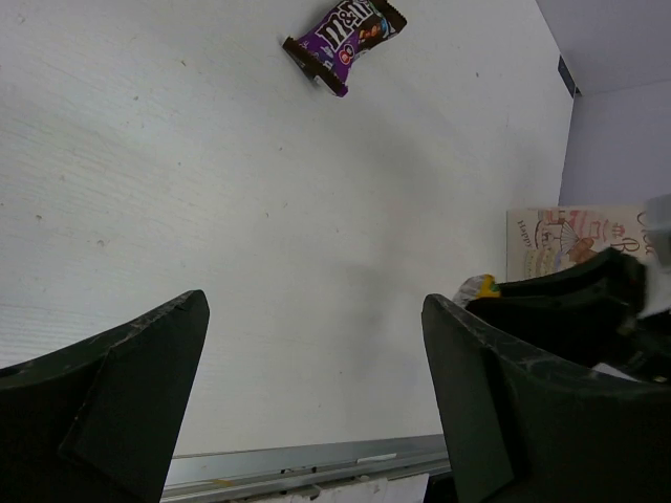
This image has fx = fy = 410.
Can you tell if the dark purple bar near 345,29 is more than 20 cm away from the camera? Answer yes or no. Yes.
Tell which is farther away: the surface at 494,430 or the surface at 225,374. surface at 225,374
Which has the lower depth value, the surface at 362,433 or the surface at 604,394? surface at 604,394
What is the distance between the camera and the surface at 71,102 (cm)? 23.3
Please report the distance between the lens and the surface at 402,449. Use cm. 49.0
